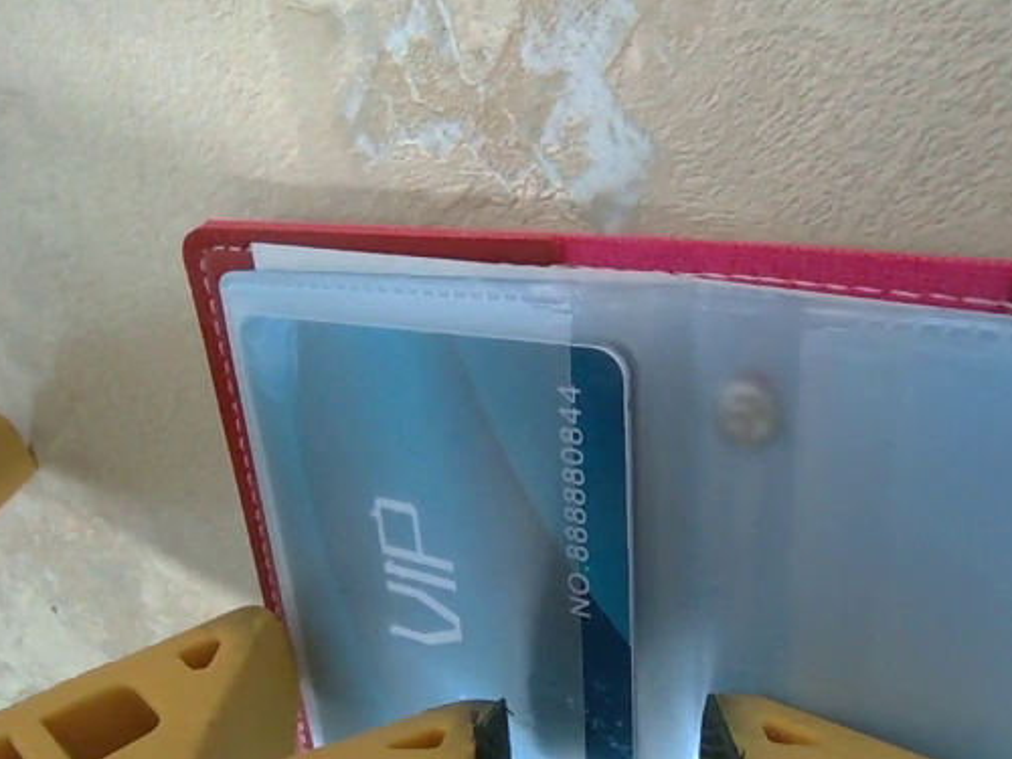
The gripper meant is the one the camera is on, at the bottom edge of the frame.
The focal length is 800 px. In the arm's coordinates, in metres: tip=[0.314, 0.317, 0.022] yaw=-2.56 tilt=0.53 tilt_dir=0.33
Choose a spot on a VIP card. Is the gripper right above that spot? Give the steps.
VIP card: at (424, 513)
Going straight down, the gripper lands at: (614, 723)
Error right in the image ≈ -0.026 m
Error up in the image ≈ 0.023 m
Image right, in the arm's axes = (cos(yaw), sin(yaw)) = (cos(-2.56), sin(-2.56)) = (-0.836, -0.549)
Image up, in the arm's axes = (-sin(yaw), cos(yaw)) = (0.549, -0.836)
Move = error right × image right + error up × image up = -0.026 × (-0.836, -0.549) + 0.023 × (0.549, -0.836) = (0.034, -0.005) m
Target = tip + move = (0.314, 0.317) + (0.034, -0.005) = (0.348, 0.312) m
Distance to move = √(0.034² + (-0.005)²) = 0.034 m
Lined up (within 0.02 m)? 0.034 ≥ 0.02, so no
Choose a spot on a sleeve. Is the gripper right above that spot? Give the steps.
Sleeve: at (930, 573)
Going straight down, the gripper lands at: (614, 723)
Error right in the image ≈ 0.031 m
Error up in the image ≈ 0.027 m
Image right, in the arm's axes = (cos(yaw), sin(yaw)) = (cos(-2.56), sin(-2.56)) = (-0.836, -0.549)
Image up, in the arm's axes = (-sin(yaw), cos(yaw)) = (0.549, -0.836)
Move = error right × image right + error up × image up = 0.031 × (-0.836, -0.549) + 0.027 × (0.549, -0.836) = (-0.011, -0.040) m
Target = tip + move = (0.314, 0.317) + (-0.011, -0.040) = (0.303, 0.277) m
Distance to move = √((-0.011)² + (-0.040)²) = 0.041 m
Lined up (within 0.02 m)? 0.041 ≥ 0.02, so no
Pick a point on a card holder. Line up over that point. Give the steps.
Card holder: at (231, 371)
Going straight down, the gripper lands at: (614, 723)
Error right in the image ≈ -0.057 m
Error up in the image ≈ 0.037 m
Image right, in the arm's axes = (cos(yaw), sin(yaw)) = (cos(-2.56), sin(-2.56)) = (-0.836, -0.549)
Image up, in the arm's axes = (-sin(yaw), cos(yaw)) = (0.549, -0.836)
Move = error right × image right + error up × image up = -0.057 × (-0.836, -0.549) + 0.037 × (0.549, -0.836) = (0.068, 0.000) m
Target = tip + move = (0.314, 0.317) + (0.068, 0.000) = (0.382, 0.317) m
Distance to move = √(0.068² + 0.000²) = 0.068 m
Lined up before the move (within 0.02 m)? 0.068 ≥ 0.02, so no
